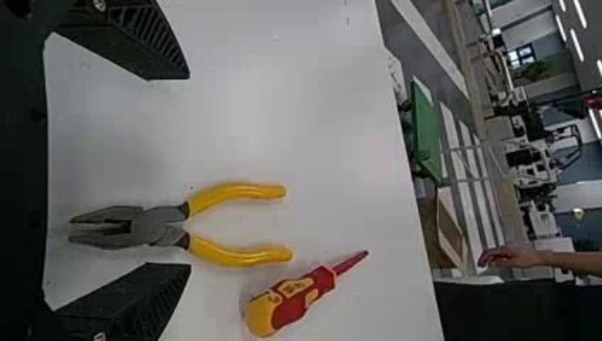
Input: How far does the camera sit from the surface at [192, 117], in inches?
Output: 9.2in
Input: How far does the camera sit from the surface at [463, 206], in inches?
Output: 155.4in
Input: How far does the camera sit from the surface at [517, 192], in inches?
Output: 316.5in
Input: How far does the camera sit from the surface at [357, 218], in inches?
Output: 15.0in
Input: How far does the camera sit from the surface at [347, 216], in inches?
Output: 14.4in
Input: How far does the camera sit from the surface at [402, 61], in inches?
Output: 127.3in
